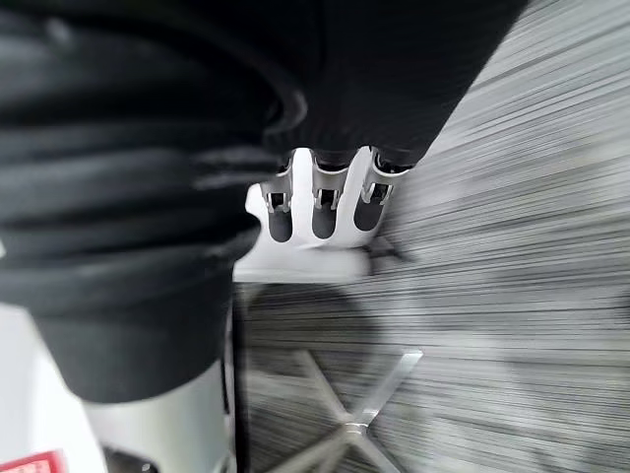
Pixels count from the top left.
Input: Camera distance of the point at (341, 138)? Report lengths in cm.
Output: 7.1
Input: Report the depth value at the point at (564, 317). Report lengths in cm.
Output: 48.0
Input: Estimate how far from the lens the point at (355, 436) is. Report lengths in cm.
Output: 66.6
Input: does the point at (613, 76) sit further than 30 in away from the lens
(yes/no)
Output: No.
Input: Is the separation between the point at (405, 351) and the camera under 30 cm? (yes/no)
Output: No.
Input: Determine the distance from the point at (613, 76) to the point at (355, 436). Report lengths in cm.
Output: 81.4
